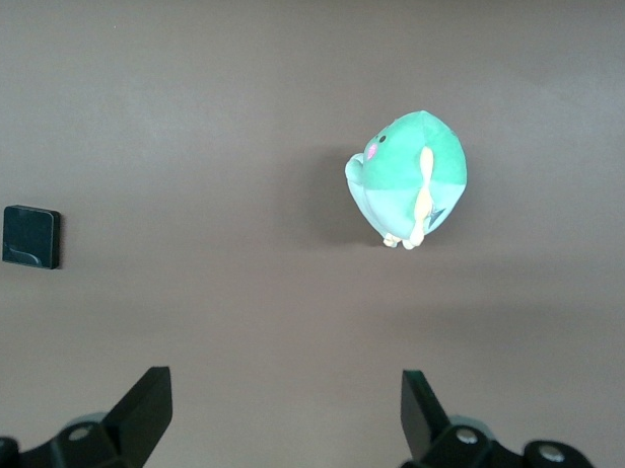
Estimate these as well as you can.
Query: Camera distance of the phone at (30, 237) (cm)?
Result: 55.8 centimetres
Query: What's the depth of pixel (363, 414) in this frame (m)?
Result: 0.591 metres
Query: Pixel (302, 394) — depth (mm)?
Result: 590 millimetres
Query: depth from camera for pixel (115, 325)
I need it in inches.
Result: 23.1 inches
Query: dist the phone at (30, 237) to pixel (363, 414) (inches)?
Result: 21.7 inches
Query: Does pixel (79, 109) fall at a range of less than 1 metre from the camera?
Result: yes
